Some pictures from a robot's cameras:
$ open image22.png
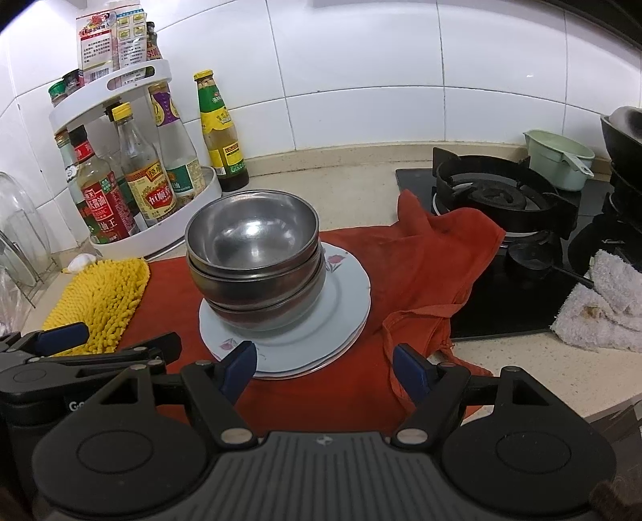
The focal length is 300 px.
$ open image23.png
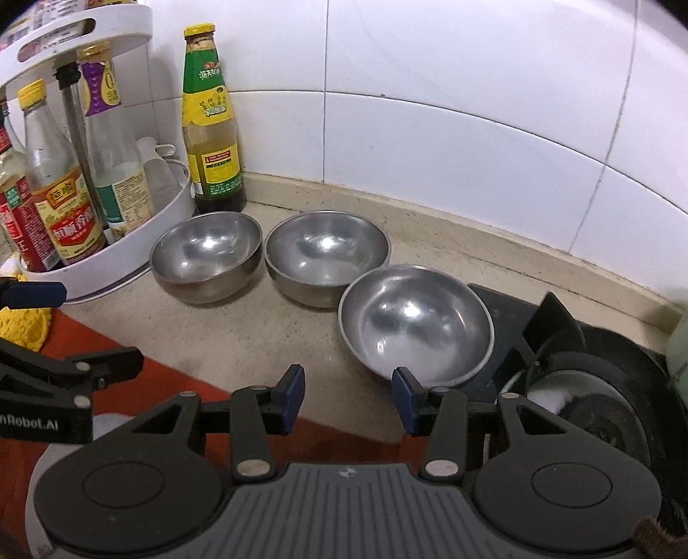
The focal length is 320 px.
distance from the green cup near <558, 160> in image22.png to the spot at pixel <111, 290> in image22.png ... 79.3 cm
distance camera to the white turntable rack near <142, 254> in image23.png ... 30.9 cm
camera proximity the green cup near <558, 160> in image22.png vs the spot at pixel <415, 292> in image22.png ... The spot at pixel <415, 292> in image22.png
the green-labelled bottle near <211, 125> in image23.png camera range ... 31.3 cm
